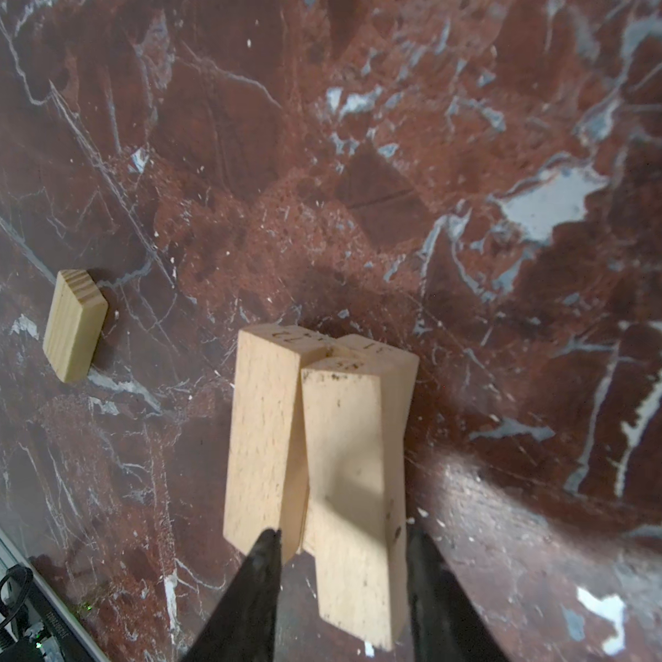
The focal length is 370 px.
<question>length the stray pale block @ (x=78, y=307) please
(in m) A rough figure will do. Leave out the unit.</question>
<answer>0.06</answer>
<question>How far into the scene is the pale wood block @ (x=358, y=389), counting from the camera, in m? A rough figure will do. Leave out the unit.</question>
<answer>0.10</answer>
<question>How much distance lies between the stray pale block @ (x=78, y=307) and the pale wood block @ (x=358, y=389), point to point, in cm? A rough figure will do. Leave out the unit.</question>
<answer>18</answer>
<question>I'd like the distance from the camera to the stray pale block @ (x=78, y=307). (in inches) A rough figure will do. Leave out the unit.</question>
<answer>8</answer>
